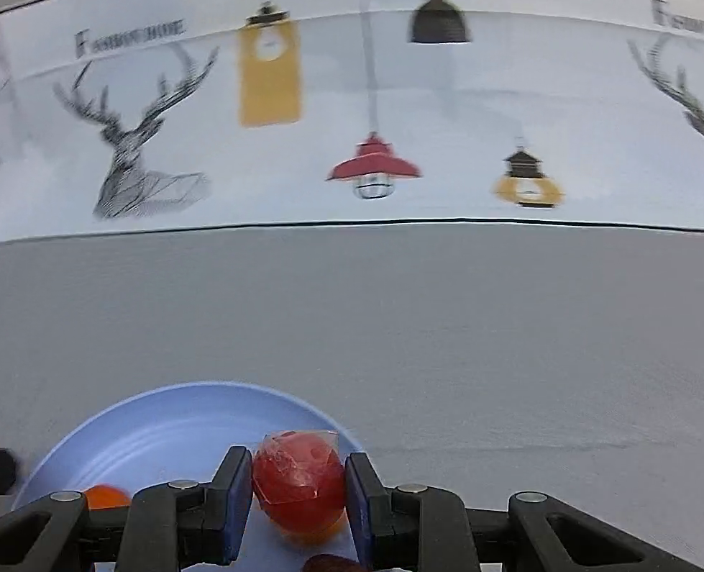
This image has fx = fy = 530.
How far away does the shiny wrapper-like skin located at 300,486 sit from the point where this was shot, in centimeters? 13.2 cm
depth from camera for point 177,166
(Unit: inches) 20.0 in
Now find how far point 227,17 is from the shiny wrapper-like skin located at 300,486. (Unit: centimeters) 50.0 cm
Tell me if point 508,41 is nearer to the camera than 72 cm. yes
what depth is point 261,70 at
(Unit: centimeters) 50.2 cm
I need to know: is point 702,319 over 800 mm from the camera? no
